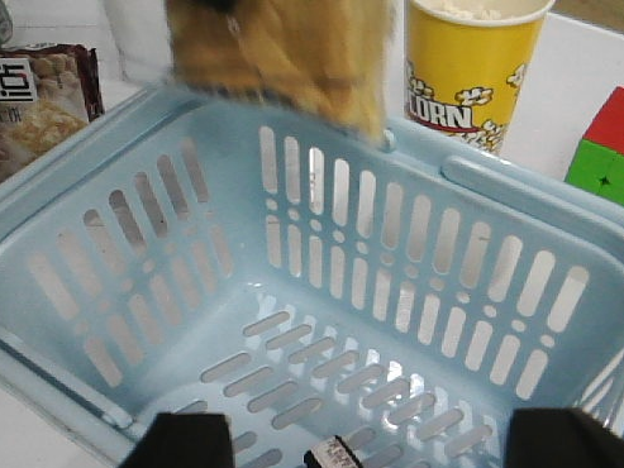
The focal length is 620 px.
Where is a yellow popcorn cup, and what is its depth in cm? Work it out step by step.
Location: (467, 62)
Edges: (406, 34), (523, 76)
Size in the image = √((523 − 406)² + (76 − 34)²) = 124 px
True size ≈ 9.6 cm
Distance = focal length × true size ÷ size in the image = 620 × 9.6 ÷ 124 = 48.0 cm
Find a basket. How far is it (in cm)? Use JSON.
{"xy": [209, 253], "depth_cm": 45.0}
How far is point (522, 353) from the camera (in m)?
0.390
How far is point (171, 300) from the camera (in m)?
0.436
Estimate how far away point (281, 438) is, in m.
0.423
